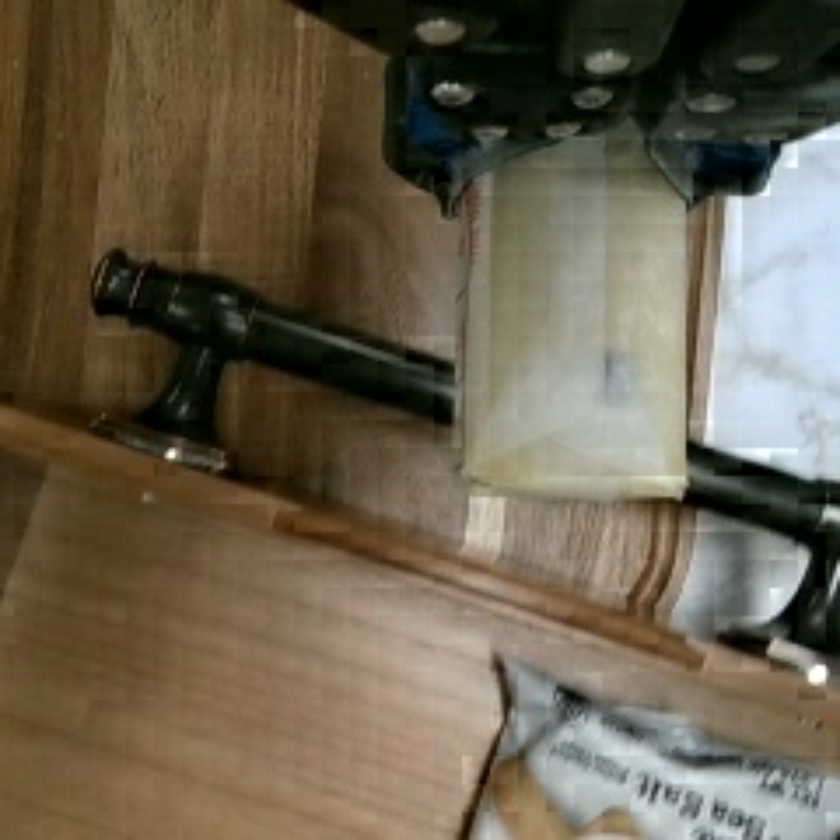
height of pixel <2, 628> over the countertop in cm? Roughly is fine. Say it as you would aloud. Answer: Three centimetres.
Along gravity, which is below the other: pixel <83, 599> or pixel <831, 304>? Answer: Pixel <831, 304>.
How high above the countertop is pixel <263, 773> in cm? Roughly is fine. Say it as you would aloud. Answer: Three centimetres.
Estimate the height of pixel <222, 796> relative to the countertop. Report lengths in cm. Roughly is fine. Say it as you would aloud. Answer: Three centimetres.
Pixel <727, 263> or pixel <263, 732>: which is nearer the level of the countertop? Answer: Pixel <727, 263>.
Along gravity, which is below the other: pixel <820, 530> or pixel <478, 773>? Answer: Pixel <478, 773>.
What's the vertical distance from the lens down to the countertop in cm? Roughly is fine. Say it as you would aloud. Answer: Forty-five centimetres.
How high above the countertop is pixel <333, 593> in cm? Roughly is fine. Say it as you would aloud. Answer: Three centimetres.
